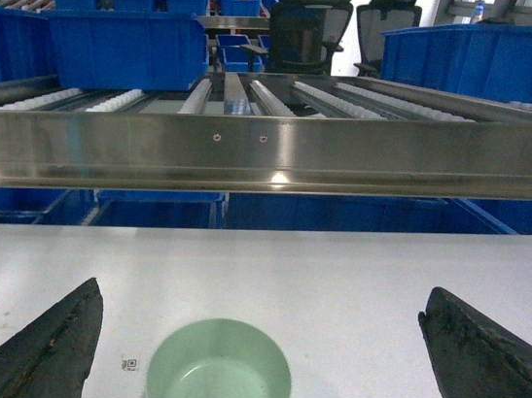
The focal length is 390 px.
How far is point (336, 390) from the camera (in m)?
0.36
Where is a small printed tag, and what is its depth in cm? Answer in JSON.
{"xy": [130, 363], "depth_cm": 37.5}
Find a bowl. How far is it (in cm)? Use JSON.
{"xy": [218, 378], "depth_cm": 36.2}
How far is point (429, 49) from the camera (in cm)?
109.0
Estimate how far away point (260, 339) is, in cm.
35.8
